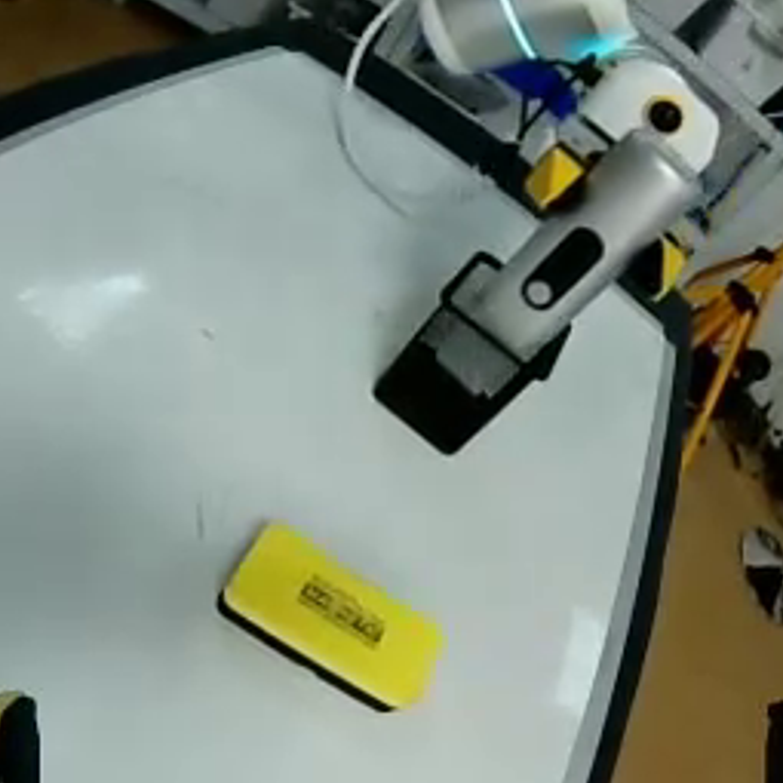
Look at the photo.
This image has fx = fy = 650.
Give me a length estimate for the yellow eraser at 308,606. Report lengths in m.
0.108 m
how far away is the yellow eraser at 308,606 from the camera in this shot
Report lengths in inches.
11.9 in
